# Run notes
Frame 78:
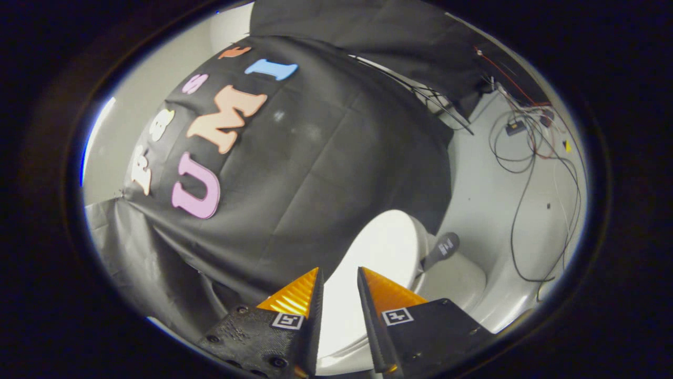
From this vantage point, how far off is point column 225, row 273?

54.4 cm

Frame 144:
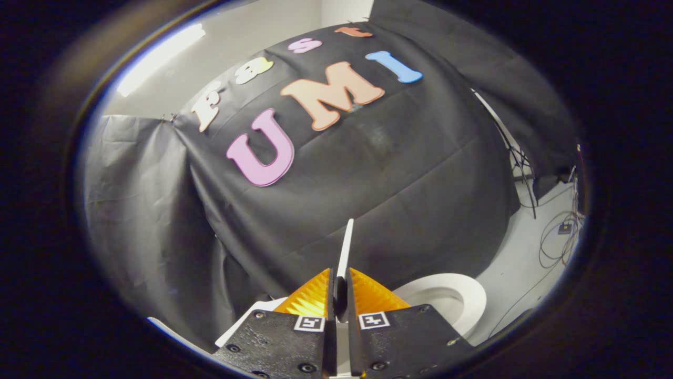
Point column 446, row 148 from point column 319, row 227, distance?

54.9 cm

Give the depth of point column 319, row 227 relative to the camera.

55.8 cm

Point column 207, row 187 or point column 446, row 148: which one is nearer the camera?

point column 446, row 148

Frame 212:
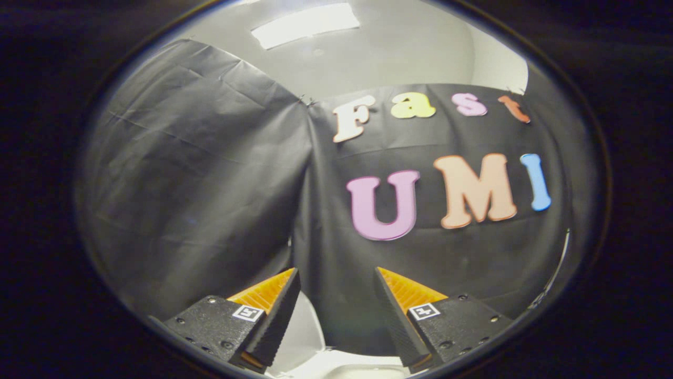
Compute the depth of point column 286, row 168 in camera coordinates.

78.2 cm

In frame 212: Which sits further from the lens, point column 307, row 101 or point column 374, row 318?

point column 307, row 101

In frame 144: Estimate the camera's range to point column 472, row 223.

48.5 cm

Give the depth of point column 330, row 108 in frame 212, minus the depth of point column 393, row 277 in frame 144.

58.2 cm

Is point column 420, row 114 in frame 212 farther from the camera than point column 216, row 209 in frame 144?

yep

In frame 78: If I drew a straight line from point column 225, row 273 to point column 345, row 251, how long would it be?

57.3 cm

